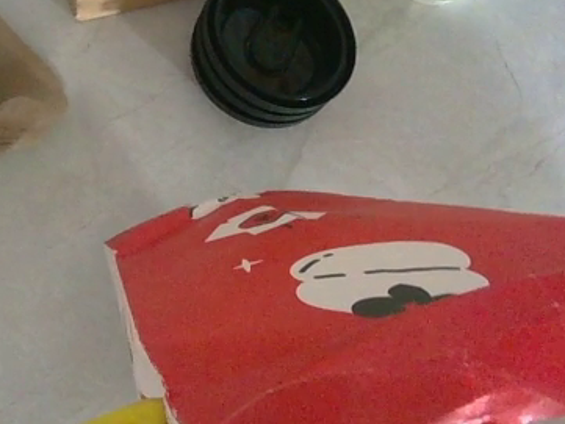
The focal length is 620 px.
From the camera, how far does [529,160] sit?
430 mm

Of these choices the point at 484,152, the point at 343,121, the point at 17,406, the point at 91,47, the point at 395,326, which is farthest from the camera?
the point at 484,152

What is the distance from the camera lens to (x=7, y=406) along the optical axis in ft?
1.03

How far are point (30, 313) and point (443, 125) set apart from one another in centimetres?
28.1

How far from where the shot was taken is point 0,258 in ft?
1.05

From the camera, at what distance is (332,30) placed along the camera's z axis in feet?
1.17

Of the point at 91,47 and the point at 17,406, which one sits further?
the point at 91,47

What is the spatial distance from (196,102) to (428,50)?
0.531 feet

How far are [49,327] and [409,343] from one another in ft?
0.93

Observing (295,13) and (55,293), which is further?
(295,13)

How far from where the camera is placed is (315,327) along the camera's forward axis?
96 millimetres

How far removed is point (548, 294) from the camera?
0.10 metres

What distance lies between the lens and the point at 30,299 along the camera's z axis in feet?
1.06

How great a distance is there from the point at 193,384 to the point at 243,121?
10.94 inches

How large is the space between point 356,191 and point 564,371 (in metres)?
0.30

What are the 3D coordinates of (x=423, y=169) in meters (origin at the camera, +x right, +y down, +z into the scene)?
(0.089, -0.027, 0.405)

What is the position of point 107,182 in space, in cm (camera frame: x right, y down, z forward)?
(-10.0, -1.7, 34.4)

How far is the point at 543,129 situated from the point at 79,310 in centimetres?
32.7

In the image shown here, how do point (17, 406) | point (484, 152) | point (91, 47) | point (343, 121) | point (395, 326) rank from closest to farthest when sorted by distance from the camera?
point (395, 326)
point (17, 406)
point (91, 47)
point (343, 121)
point (484, 152)

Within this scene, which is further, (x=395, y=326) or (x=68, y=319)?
(x=68, y=319)

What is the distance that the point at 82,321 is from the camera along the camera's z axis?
0.33 meters

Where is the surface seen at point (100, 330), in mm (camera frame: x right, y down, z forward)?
(-100, 66, 333)

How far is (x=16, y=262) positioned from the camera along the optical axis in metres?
0.32
